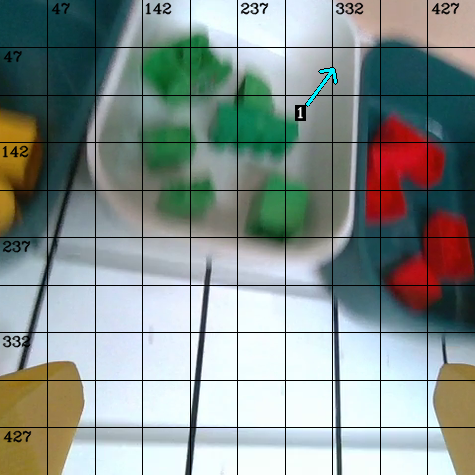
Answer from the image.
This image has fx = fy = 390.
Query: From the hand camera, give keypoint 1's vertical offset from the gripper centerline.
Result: Up by 5 cm
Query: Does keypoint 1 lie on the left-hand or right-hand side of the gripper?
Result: Right
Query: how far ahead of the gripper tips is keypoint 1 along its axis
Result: 29 cm
